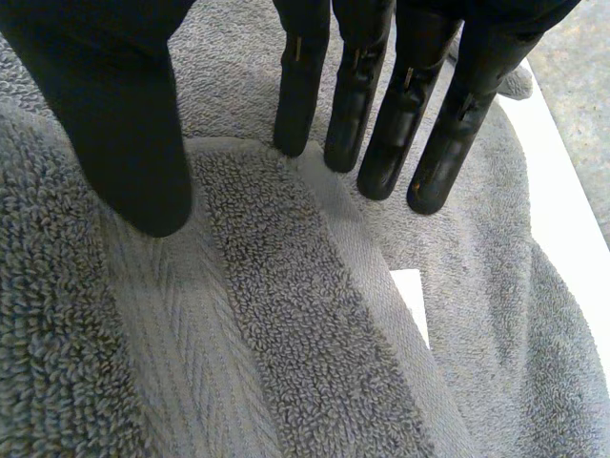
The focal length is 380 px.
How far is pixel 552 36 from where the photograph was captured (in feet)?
1.96

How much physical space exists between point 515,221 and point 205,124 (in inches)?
8.13

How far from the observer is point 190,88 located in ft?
0.51

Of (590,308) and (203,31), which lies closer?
(203,31)

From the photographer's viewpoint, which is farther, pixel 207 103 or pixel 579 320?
pixel 579 320

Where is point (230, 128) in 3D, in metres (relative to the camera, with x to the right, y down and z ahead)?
(-0.030, -0.041, 0.158)

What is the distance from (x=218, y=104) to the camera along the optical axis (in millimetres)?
160

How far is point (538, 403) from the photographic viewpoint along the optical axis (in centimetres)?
19.4

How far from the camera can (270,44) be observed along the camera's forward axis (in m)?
0.18

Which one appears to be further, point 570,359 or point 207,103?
point 570,359

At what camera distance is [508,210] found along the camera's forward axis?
25.0 centimetres

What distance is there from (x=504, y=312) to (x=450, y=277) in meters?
0.04

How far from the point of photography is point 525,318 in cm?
21.6

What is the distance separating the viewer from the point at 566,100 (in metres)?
0.56

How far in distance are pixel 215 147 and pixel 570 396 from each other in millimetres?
224

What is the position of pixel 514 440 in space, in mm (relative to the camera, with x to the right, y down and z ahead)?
(103, 104, 180)

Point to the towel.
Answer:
[287,344]

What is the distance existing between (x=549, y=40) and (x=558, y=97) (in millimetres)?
104

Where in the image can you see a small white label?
(412, 299)
